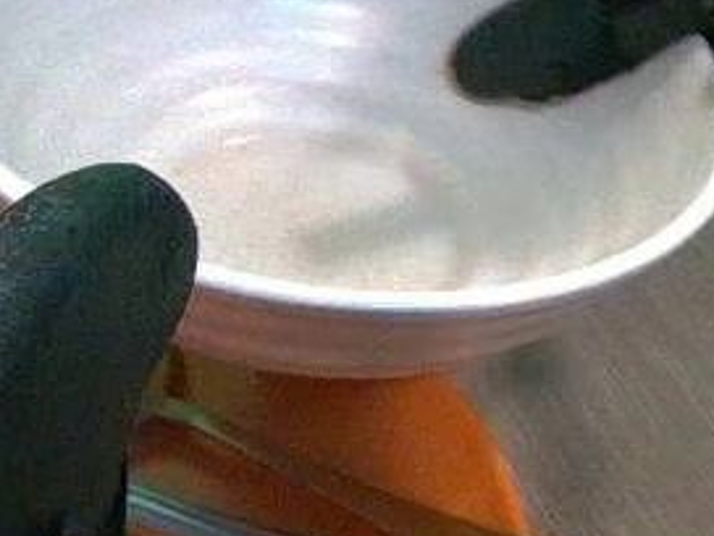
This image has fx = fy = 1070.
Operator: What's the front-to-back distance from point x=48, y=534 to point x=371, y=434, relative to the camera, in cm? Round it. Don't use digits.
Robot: seventeen centimetres
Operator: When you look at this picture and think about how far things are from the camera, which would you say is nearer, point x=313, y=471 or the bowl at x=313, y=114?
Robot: point x=313, y=471
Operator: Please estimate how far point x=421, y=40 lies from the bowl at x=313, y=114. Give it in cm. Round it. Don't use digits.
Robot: three centimetres
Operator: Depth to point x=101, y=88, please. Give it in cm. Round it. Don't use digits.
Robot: twenty-five centimetres
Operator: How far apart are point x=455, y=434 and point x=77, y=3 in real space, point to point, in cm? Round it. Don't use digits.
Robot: thirteen centimetres
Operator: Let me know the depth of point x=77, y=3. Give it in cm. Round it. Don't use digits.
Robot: twenty-five centimetres
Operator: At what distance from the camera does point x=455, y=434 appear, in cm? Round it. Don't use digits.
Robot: twenty-four centimetres
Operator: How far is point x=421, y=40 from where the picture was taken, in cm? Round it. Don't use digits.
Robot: twenty-eight centimetres
